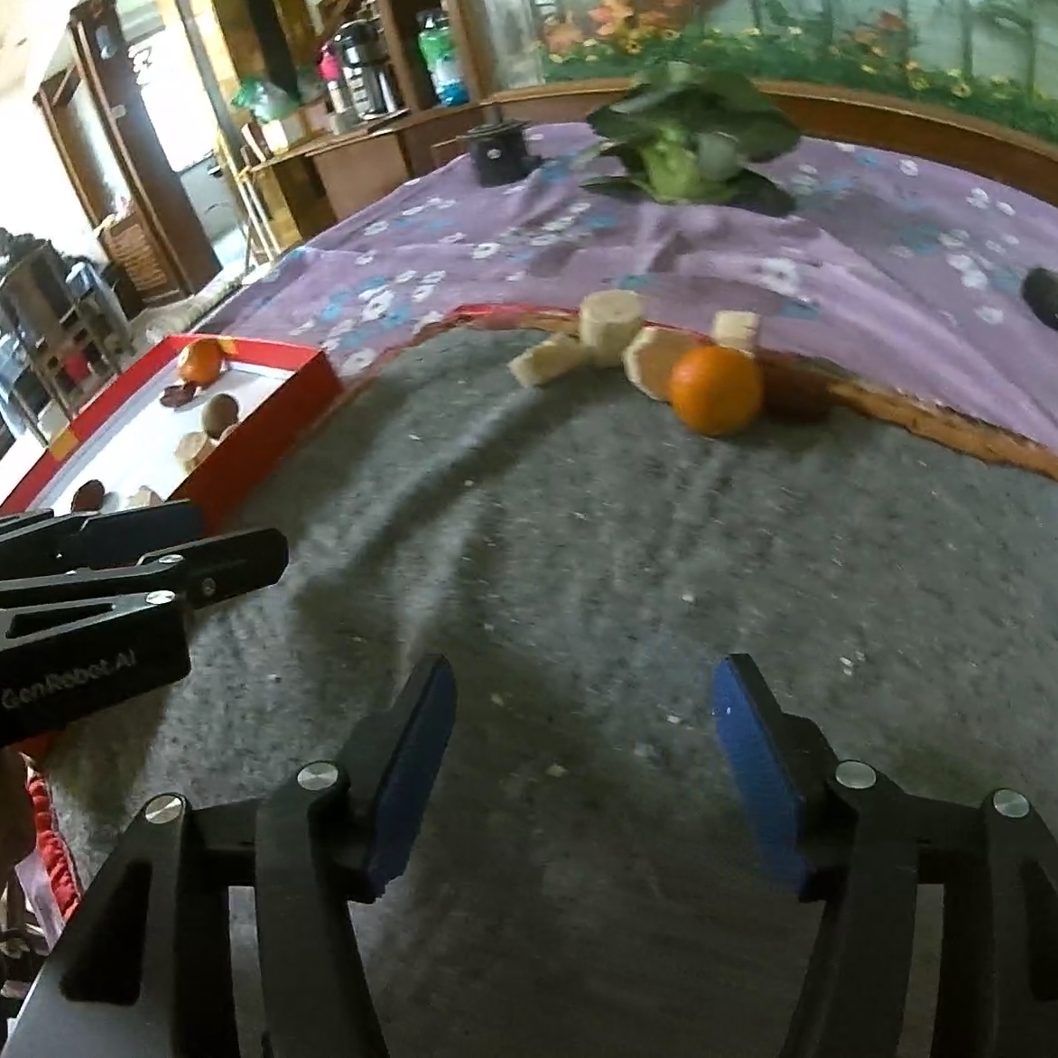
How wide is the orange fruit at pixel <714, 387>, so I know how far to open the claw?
3.4 centimetres

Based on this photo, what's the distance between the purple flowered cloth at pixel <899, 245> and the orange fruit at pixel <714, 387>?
25.4 centimetres

